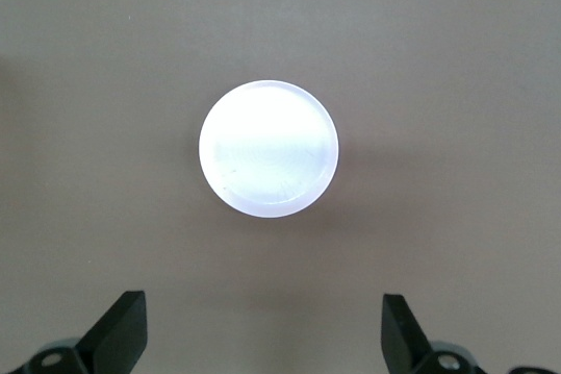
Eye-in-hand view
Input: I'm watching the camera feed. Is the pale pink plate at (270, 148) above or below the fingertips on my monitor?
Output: above
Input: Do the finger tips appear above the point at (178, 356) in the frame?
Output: yes
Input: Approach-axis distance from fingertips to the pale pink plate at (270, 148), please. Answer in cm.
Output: 39.3 centimeters
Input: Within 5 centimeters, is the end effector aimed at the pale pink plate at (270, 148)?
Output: yes
